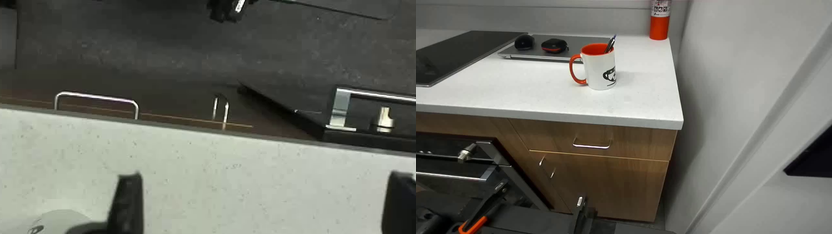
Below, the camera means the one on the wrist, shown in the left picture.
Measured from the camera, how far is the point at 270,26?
136.2 centimetres

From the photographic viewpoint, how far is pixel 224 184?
0.49 m

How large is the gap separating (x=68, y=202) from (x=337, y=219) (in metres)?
0.30

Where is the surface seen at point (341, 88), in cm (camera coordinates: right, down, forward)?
(22.7, -4.8, 80.4)

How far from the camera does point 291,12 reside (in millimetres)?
1363

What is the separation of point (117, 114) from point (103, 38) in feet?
2.75

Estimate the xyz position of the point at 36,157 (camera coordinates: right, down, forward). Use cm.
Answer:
(-17.7, 4.1, 46.0)

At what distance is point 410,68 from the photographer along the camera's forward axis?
1438 millimetres

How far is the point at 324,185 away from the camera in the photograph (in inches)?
20.06

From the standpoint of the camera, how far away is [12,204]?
1.526 ft

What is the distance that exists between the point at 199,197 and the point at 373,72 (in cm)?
108.4

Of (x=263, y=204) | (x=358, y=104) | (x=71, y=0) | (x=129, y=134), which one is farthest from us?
(x=71, y=0)

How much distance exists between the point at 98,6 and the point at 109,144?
0.92 m

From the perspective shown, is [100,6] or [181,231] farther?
[100,6]

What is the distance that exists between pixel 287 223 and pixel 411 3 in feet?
3.68

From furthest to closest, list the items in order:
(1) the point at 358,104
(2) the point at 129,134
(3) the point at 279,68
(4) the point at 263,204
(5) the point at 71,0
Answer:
(3) the point at 279,68 > (5) the point at 71,0 > (1) the point at 358,104 > (4) the point at 263,204 > (2) the point at 129,134

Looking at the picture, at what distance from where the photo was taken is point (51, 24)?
128.1 cm

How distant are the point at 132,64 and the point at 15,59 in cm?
33.1

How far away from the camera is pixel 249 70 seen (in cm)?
137.6

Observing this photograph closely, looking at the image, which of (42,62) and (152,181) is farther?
(42,62)

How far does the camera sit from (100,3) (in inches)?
50.86

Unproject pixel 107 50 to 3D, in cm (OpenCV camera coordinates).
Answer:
(-29.0, -19.1, 131.4)
